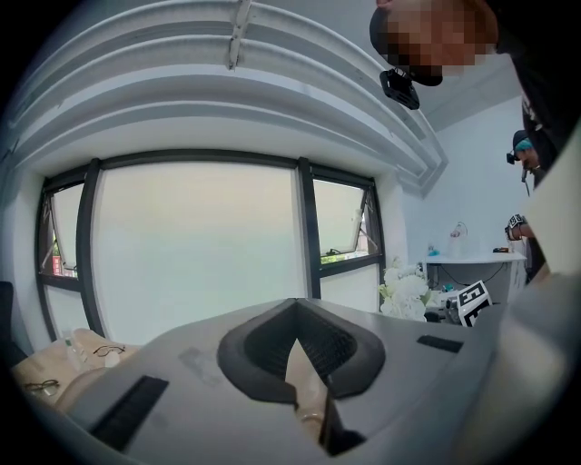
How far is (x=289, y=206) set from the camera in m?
1.017

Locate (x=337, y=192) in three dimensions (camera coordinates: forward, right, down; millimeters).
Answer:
(1331, 453, -399)

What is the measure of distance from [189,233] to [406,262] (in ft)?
5.999

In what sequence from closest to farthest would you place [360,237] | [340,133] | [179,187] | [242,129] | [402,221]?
[242,129], [179,187], [340,133], [402,221], [360,237]

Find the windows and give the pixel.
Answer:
(196, 245)

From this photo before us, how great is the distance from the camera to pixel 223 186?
32.83 inches

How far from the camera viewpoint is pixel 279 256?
946mm

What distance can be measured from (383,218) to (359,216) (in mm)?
265

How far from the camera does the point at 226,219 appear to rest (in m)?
0.825

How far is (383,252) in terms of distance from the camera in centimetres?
133.3

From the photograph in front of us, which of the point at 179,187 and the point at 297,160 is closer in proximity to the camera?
the point at 179,187

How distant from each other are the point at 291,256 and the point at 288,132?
0.817 m

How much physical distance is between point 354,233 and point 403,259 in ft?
1.908

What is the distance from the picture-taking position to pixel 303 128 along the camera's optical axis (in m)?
0.725

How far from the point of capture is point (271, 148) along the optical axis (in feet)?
2.802

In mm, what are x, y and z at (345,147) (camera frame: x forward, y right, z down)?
(868, 381, -613)

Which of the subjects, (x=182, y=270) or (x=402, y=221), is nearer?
(x=182, y=270)

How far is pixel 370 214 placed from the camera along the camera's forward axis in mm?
1409
